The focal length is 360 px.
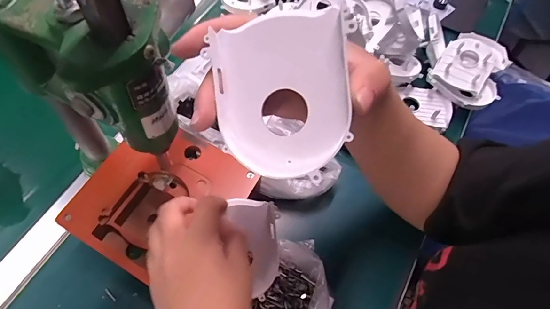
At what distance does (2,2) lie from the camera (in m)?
0.205

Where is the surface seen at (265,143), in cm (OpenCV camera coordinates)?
(-0.6, -0.6, 18.8)

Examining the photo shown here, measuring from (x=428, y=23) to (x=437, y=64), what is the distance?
6.3 centimetres

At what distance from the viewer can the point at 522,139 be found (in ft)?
2.757

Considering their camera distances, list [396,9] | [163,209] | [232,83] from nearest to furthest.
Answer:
[232,83]
[163,209]
[396,9]

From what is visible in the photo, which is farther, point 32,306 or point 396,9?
point 396,9

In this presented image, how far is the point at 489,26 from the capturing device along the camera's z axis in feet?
2.231

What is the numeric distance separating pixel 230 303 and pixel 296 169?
114 millimetres

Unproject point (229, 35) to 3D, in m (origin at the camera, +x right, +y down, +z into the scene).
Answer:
(-0.024, -0.062, 0.185)

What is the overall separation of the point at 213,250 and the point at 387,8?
40.3cm

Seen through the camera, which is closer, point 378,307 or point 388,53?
point 378,307

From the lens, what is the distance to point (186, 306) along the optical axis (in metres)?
0.232

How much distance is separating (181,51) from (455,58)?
447mm

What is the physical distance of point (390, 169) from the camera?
0.327m

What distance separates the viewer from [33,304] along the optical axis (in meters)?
0.361

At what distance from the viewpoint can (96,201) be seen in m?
0.346

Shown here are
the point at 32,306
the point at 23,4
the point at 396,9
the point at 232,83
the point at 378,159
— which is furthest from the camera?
the point at 396,9

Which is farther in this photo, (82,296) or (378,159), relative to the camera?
(82,296)

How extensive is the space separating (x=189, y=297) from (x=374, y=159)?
0.628ft

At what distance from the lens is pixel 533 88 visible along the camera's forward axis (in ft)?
2.421

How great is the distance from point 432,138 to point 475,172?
0.148 ft

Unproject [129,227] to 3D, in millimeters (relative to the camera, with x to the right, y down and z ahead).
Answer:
(-150, 75, 355)

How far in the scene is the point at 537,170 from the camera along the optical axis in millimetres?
278
